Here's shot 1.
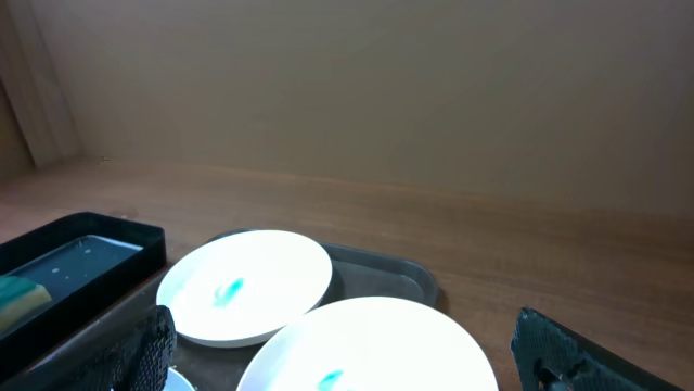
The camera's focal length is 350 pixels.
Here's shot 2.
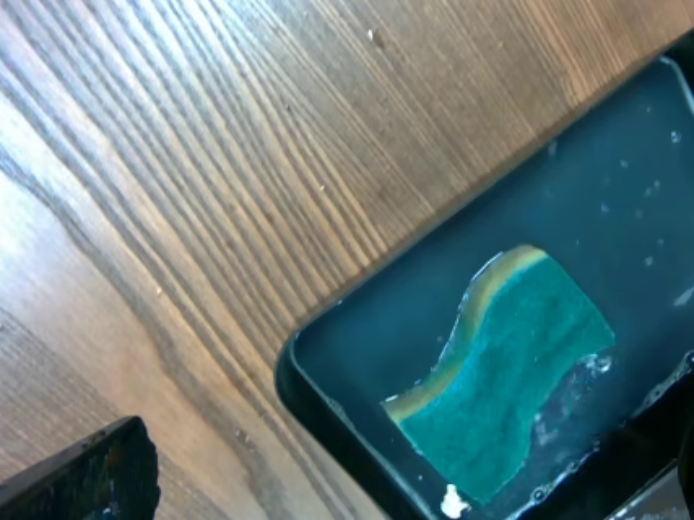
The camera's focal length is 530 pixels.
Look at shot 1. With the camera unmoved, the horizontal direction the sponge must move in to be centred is right.
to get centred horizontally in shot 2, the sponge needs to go left.
